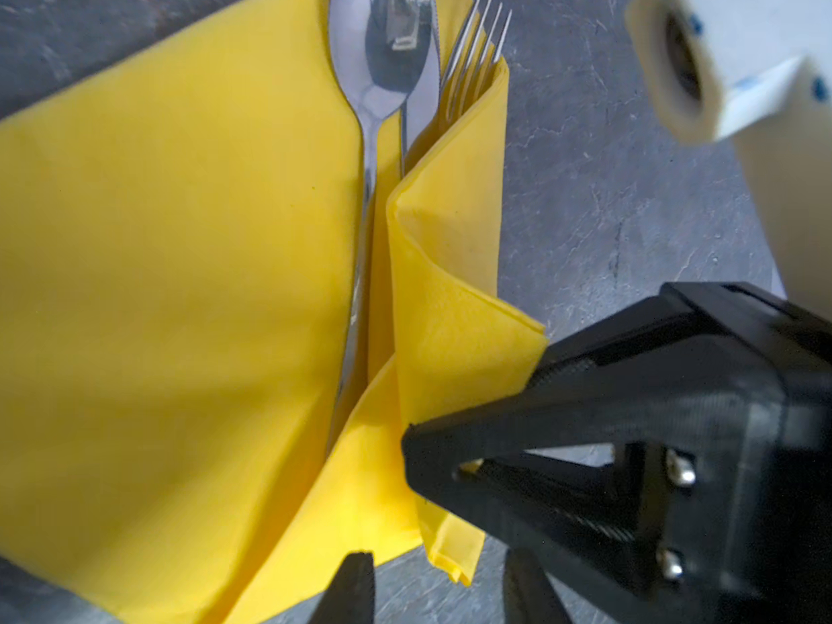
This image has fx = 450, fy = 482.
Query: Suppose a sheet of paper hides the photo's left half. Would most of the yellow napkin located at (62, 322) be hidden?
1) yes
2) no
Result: 1) yes
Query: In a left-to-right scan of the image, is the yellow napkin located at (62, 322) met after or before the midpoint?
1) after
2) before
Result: 2) before
